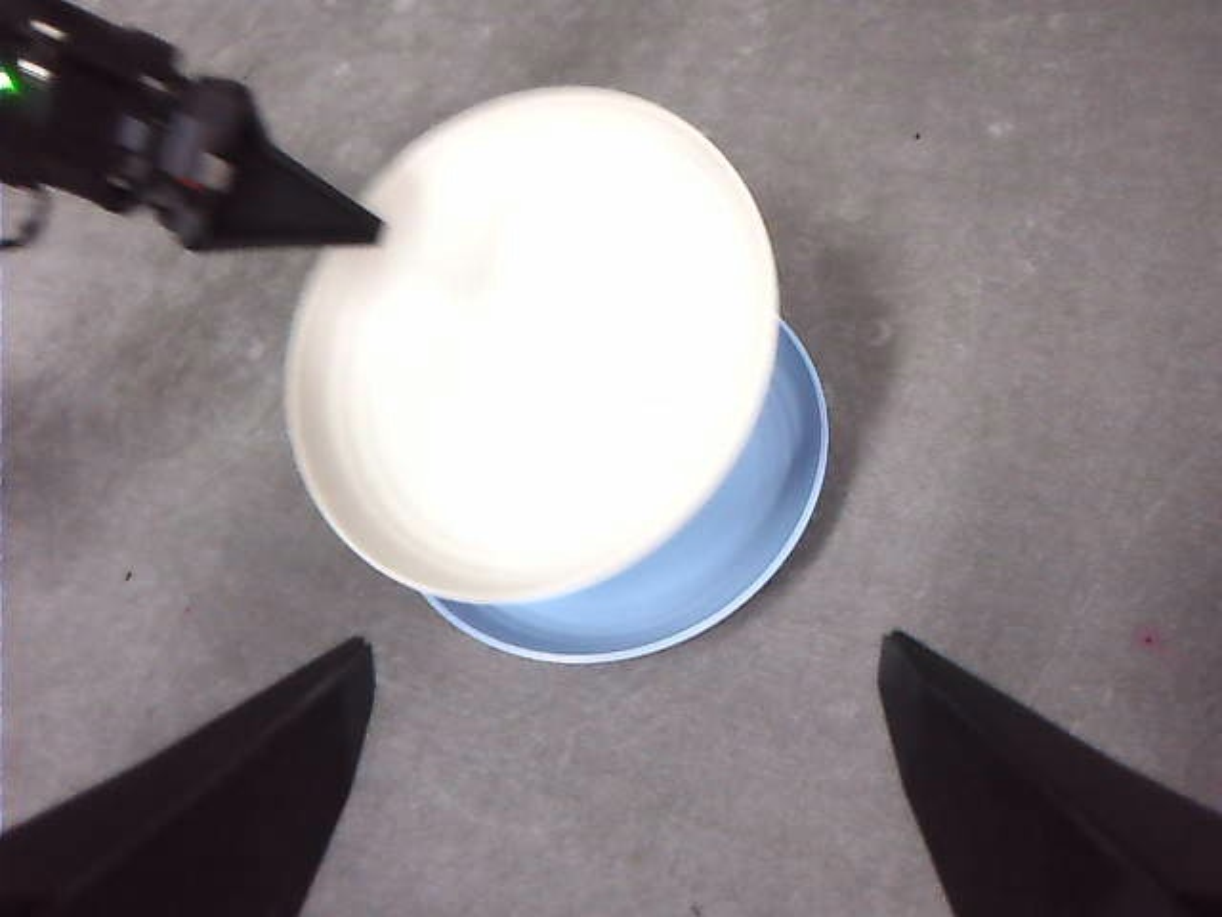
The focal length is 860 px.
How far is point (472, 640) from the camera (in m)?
0.38
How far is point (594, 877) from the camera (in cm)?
32.2
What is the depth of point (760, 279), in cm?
30.5
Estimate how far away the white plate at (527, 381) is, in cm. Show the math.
Physical span ≈ 19.8 cm
Edge pixels: (378, 568), (692, 131)
Span in pixels = sqrt((692 - 378)^2 + (568 - 131)^2) = 538 px
Distance from the camera = focal length * physical span / span in pixels = 860 * 19.8 / 538 = 31.7 cm
